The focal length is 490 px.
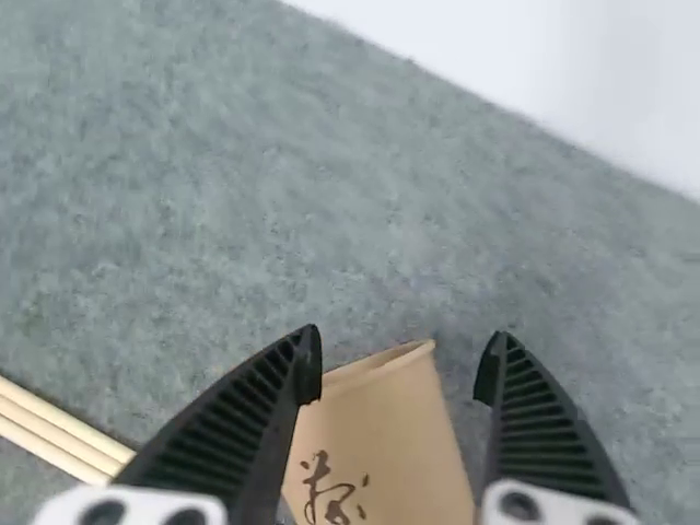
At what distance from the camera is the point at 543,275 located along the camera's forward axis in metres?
0.287

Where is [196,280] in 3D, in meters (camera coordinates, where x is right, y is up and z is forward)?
(-0.082, -0.009, 0.246)

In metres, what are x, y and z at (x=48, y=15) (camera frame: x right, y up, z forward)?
(-0.190, 0.151, 0.300)

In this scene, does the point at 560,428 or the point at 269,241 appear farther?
the point at 269,241

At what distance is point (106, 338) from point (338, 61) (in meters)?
0.219

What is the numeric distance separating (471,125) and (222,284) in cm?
19.1

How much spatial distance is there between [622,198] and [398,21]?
19.4 cm

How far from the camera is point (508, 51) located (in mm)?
335

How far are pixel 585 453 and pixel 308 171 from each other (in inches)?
8.96

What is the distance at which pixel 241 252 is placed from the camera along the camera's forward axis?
25.7cm

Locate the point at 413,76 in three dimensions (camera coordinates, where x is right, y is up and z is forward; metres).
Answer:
(0.036, 0.126, 0.333)

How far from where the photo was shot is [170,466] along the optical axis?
83 millimetres

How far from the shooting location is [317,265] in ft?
0.866

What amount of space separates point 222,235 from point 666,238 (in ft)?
0.900

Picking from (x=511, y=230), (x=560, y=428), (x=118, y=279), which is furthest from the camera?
(x=511, y=230)

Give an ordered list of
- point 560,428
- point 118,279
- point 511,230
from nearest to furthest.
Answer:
point 560,428 → point 118,279 → point 511,230

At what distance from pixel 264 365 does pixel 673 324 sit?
270 mm

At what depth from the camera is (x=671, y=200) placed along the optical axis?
331mm

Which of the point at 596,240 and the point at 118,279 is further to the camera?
the point at 596,240

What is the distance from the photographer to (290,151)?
0.289 metres

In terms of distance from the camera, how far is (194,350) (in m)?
0.231

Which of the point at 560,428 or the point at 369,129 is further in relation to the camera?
the point at 369,129

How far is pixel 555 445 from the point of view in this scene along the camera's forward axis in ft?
0.296
